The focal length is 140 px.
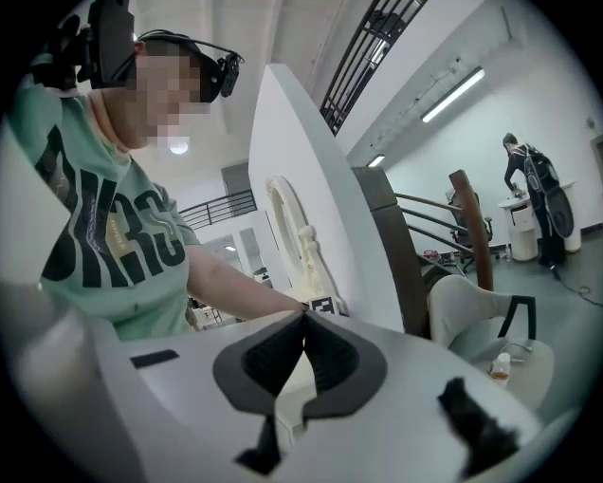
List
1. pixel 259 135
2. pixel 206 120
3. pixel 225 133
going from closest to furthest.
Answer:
1. pixel 259 135
2. pixel 206 120
3. pixel 225 133

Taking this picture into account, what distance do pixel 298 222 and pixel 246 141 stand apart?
567.9 centimetres

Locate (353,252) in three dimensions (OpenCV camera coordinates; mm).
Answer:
(139, 31, 371)

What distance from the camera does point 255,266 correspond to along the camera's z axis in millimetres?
4295

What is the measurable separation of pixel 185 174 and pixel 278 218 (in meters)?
5.52

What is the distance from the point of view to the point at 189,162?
4034 millimetres

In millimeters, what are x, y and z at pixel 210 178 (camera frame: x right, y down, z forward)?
(-3229, -2199, 4341)

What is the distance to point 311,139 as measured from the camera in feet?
1.32

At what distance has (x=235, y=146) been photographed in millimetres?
4420

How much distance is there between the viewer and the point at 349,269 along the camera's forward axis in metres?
0.41

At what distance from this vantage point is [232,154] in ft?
14.56

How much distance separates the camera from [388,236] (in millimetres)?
402

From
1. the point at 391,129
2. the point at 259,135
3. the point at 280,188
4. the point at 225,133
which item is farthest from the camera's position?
the point at 225,133

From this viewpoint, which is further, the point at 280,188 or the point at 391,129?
the point at 391,129

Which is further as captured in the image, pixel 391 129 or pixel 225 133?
pixel 225 133

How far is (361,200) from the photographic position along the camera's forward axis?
0.40m

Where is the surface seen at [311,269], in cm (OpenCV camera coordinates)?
(4.5, 12.8, 63.5)

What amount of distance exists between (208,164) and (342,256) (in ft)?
19.31

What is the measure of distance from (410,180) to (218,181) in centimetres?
556.0

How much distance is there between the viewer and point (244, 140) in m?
4.48

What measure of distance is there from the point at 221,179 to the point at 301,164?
16.970 feet

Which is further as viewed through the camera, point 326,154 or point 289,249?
point 289,249

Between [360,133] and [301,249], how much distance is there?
2450mm
